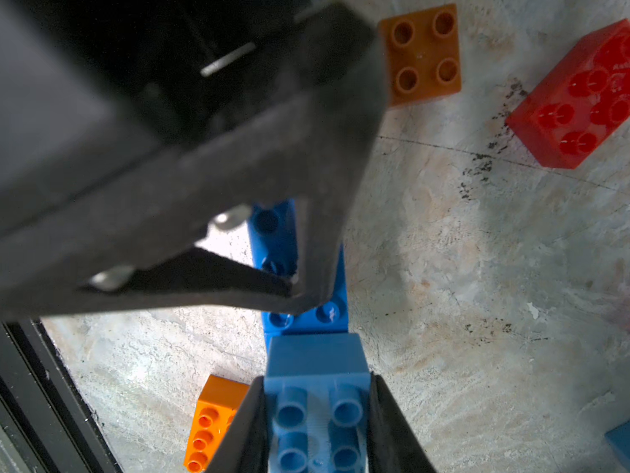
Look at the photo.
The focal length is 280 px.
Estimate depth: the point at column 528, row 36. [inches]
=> 5.2
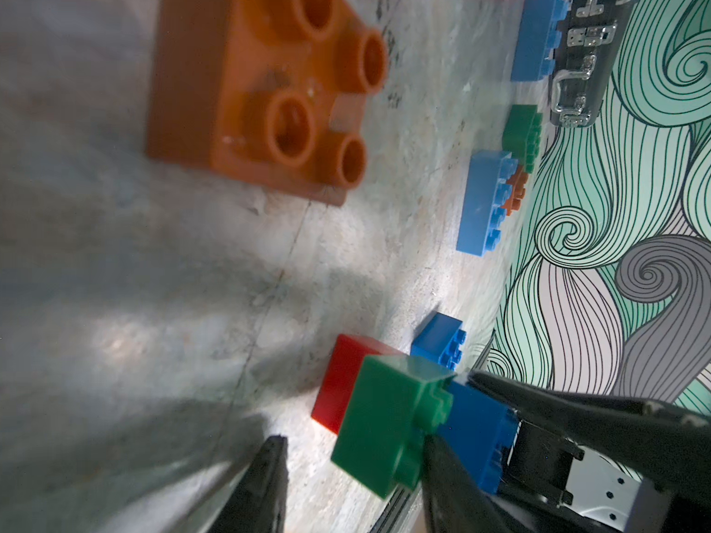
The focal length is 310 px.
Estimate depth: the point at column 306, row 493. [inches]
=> 5.1
